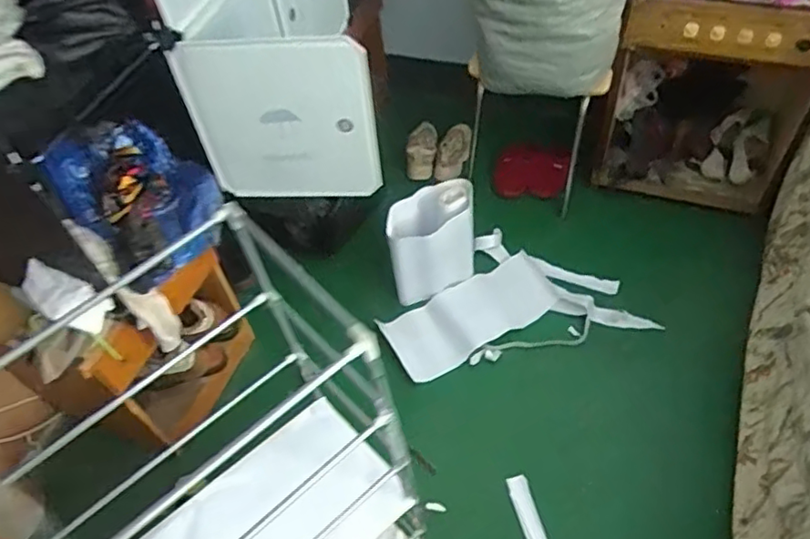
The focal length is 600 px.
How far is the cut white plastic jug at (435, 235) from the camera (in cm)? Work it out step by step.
Endpoints: (428, 185), (427, 301)
Real size ≈ 31.9 cm
Apparent size = √((428 − 427)² + (301 − 185)²) = 116 px
Distance from the camera = focal length × real size / apparent size = 600 × 31.9 / 116 = 165.0 cm
